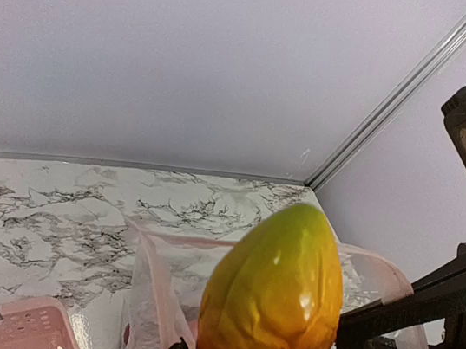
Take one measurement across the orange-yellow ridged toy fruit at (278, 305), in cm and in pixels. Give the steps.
True size ≈ 4.4 cm
Edge pixels: (200, 305), (342, 305)
Size in the image = 342 - 200 = 142 px
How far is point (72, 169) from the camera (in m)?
0.391
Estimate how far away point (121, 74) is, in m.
0.354
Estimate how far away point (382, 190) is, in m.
0.664
